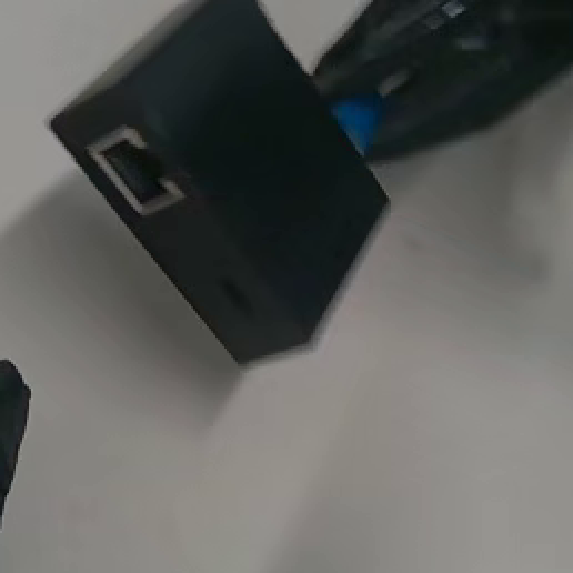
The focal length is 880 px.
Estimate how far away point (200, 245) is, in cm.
16.2
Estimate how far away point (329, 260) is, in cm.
17.5
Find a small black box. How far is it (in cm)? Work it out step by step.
Location: (207, 136)
Endpoints: (139, 44), (335, 291)
Apparent size = sqrt((335 - 139)^2 + (291 - 44)^2) = 315 px
Actual size: about 5.9 cm
Distance from the camera = focal length * actual size / apparent size = 880 * 5.9 / 315 = 16.5 cm
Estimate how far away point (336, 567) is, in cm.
17.3
